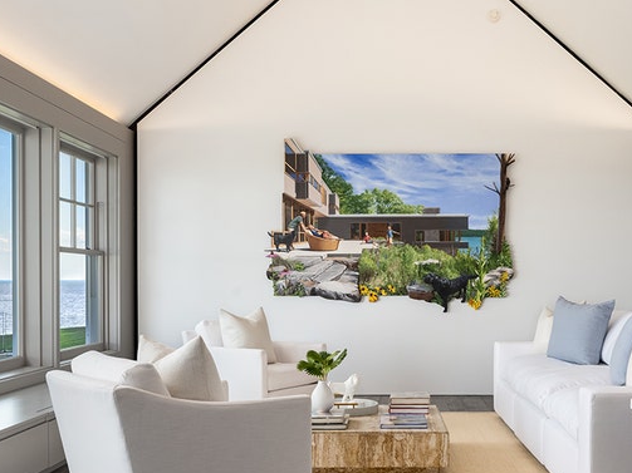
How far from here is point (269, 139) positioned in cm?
730

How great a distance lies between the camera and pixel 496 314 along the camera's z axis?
7075 millimetres

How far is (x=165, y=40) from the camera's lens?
6.43 meters

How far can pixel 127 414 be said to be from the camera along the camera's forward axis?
2836 mm

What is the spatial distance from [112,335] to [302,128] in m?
2.39

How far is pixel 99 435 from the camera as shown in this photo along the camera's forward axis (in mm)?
2981

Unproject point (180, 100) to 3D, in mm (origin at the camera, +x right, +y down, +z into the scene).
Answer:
(-1192, -1202, 7393)

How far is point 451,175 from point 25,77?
3.52m

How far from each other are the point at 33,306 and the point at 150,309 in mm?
1700

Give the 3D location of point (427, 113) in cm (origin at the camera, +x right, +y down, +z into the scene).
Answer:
(98, -108, 716)

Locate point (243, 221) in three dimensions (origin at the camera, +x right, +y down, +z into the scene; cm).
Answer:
(-63, -13, 732)

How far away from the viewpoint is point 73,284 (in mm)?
6641

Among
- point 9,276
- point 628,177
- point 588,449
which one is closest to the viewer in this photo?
point 588,449

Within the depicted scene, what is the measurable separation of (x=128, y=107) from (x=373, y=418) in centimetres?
373

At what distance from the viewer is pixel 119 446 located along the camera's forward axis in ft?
9.43

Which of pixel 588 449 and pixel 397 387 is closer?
pixel 588 449

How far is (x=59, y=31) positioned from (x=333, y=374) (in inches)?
142

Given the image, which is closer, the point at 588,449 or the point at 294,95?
the point at 588,449

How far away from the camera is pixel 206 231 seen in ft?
24.1

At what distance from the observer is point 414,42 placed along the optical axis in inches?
280

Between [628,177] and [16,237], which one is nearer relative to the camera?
[16,237]

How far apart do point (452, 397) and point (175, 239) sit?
2798 mm

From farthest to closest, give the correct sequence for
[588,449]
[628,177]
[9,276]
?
[628,177], [9,276], [588,449]
